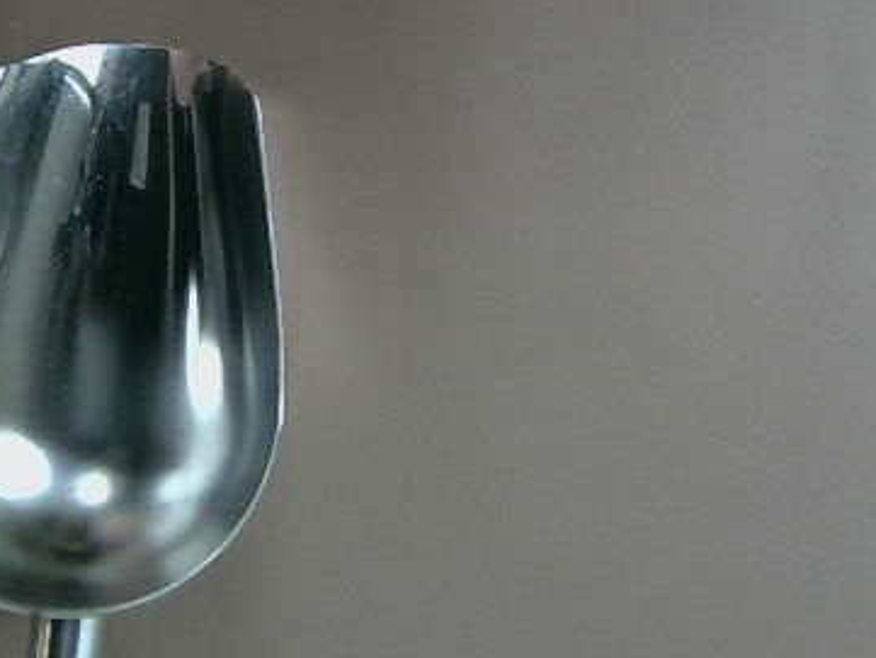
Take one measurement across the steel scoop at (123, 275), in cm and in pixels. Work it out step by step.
Actual size ≈ 14.8 cm
Edges: (22, 614), (188, 58)
Apparent size = √((188 − 22)² + (614 − 58)²) = 580 px
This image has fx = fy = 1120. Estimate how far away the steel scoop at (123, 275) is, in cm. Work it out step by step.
Depth = focal length × actual size / apparent size = 1120 × 14.8 / 580 = 28.6 cm
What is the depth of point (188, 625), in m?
0.321
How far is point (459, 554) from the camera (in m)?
0.328
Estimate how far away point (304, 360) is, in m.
0.324
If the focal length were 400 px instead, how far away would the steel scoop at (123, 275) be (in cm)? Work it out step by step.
Depth = focal length × actual size / apparent size = 400 × 14.8 / 580 = 10.2 cm
